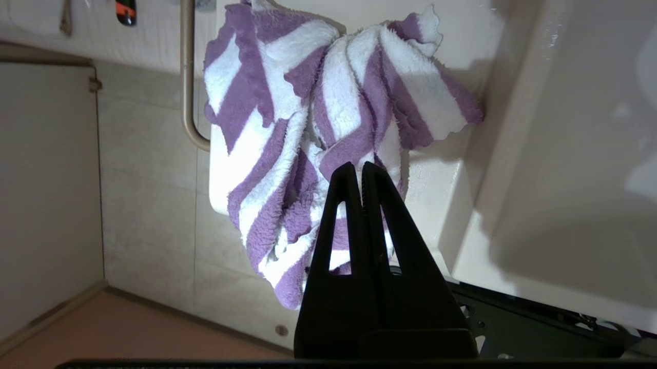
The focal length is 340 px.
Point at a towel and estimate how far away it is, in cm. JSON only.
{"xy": [318, 118], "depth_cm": 23.0}
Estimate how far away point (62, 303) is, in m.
1.479
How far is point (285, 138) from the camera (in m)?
0.237
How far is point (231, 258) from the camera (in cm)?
142.0
